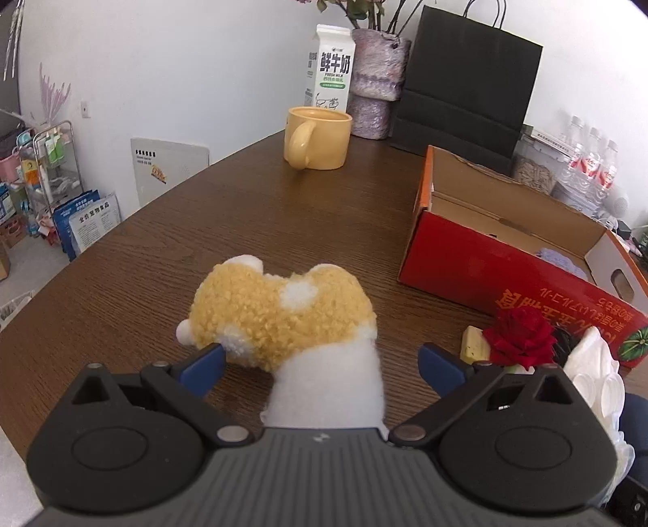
Is the box at pixel 506,259 more than 0.1 m from where the picture was taken?
(A) No
(B) Yes
Answer: (B)
distance from camera to the yellow mug at pixel 316,137?
(A) 0.583 m
(B) 0.250 m
(C) 0.382 m
Answer: (C)
What is the depth value of the yellow-and-white plush sheep at pixel 283,320?
(A) 0.452 m
(B) 0.304 m
(C) 0.138 m
(D) 0.205 m
Answer: (C)
